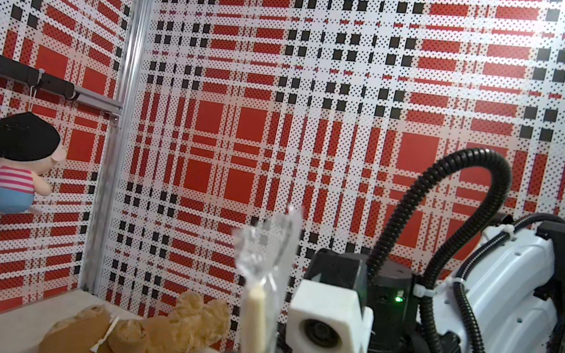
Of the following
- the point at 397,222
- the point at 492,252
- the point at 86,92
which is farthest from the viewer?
the point at 86,92

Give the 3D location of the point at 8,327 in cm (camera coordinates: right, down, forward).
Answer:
(-51.5, 26.6, 55.0)

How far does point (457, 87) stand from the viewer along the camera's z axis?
68.2 centimetres

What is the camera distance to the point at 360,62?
28.59 inches

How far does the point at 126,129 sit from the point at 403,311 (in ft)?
2.68

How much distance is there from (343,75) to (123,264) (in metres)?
0.72

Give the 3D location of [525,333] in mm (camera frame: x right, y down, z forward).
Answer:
(268, 165, 386)

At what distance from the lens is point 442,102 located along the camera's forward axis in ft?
2.25

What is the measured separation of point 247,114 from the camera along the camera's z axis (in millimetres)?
777

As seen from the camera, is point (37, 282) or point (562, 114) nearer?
point (562, 114)

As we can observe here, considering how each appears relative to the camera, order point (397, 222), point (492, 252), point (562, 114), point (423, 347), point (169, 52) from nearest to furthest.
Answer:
1. point (397, 222)
2. point (423, 347)
3. point (492, 252)
4. point (562, 114)
5. point (169, 52)

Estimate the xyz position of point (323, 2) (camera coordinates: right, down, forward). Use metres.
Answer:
(0.088, -0.368, 0.754)

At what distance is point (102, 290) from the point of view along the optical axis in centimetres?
83.9

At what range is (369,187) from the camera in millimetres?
705

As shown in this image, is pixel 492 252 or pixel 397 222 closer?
pixel 397 222

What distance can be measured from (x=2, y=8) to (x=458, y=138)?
2.881 ft

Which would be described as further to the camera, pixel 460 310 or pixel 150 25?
pixel 150 25

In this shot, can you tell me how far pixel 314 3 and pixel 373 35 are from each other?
0.15m

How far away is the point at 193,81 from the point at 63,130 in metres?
0.33

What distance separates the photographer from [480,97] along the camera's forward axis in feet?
2.20

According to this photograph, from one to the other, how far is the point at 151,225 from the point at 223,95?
0.37m

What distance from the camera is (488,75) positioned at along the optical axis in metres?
0.67

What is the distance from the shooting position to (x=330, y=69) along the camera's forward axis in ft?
2.42
